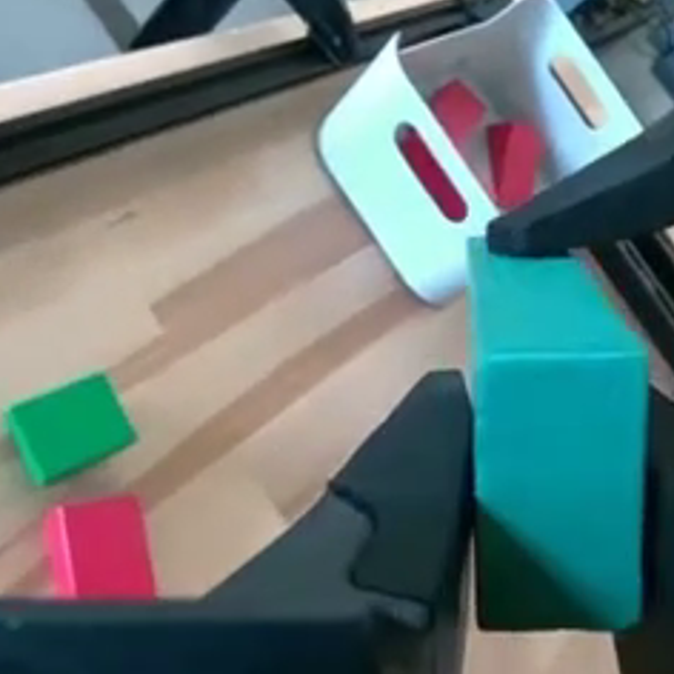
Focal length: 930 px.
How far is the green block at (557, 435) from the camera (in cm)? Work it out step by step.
Real size ~ 1.4 cm
Edges: (475, 435), (644, 435)
Apparent size = 644 - 475 = 169 px
Distance from the camera = focal length * real size / apparent size = 930 * 1.4 / 169 = 7.7 cm
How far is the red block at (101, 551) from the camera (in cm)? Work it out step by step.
Real size ~ 3.3 cm
Edges: (48, 560), (147, 545)
Apparent size = sqrt((147 - 48)**2 + (560 - 545)**2) = 100 px
Distance from the camera = focal length * real size / apparent size = 930 * 3.3 / 100 = 30.7 cm
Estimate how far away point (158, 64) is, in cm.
45.1
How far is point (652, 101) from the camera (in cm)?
271.7
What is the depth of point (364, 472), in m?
0.078
